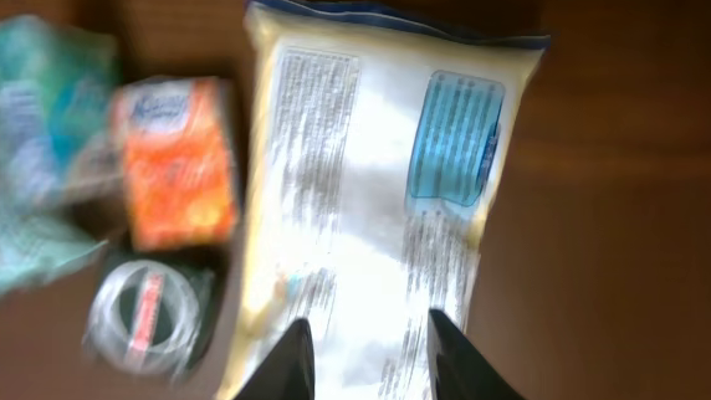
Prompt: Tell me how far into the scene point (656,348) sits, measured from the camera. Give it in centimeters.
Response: Estimated at 22.7 cm.

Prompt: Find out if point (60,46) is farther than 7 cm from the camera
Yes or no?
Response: yes

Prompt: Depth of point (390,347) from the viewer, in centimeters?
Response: Point (390,347) sits about 18.6 cm away.

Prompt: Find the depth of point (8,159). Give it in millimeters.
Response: Its depth is about 176 mm.

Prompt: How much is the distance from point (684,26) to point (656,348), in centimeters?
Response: 17.3 cm or so.

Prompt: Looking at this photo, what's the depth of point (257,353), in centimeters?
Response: Approximately 20.2 cm.

